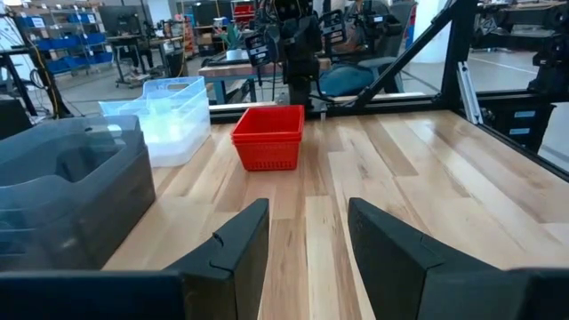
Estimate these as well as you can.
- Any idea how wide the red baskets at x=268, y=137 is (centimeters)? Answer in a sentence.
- The red baskets at x=268, y=137 is roughly 11.0 cm across.
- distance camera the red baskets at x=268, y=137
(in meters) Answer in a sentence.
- Looking through the camera, the red baskets at x=268, y=137 is about 0.451 m away.
